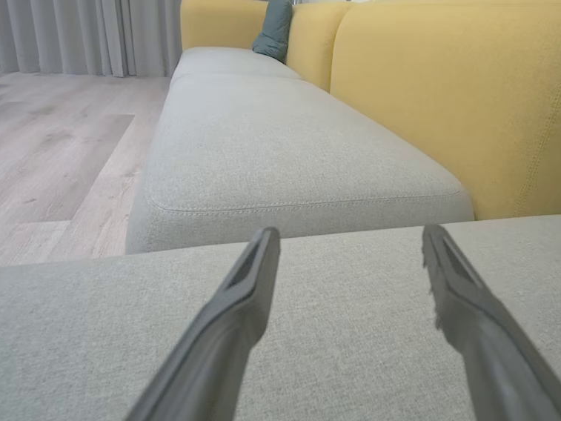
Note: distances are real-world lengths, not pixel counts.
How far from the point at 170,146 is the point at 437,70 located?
0.578 meters

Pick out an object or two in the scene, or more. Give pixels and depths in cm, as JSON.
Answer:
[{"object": "yellow backrest", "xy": [505, 93], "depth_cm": 56.5}]

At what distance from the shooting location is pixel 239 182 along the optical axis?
546 millimetres

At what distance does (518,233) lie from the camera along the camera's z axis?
37.4 centimetres

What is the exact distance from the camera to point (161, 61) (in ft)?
11.138

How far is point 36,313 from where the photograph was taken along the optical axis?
28.1 centimetres

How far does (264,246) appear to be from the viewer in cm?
9.6

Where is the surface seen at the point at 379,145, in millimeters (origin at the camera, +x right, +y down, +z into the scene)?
(194, -129, 698)

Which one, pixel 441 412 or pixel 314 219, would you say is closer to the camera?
pixel 441 412

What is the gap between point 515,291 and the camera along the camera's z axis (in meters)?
0.274

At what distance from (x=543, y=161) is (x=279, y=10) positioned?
6.538 ft

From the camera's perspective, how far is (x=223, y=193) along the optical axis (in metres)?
0.529

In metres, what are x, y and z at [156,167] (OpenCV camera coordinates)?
(-0.193, -0.069, 0.619)

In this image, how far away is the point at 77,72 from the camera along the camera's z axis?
329.5 centimetres

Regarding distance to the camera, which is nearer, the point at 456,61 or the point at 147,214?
the point at 147,214

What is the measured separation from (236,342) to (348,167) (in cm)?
54.8

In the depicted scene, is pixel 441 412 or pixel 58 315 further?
pixel 58 315

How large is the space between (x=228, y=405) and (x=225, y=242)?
0.442 meters
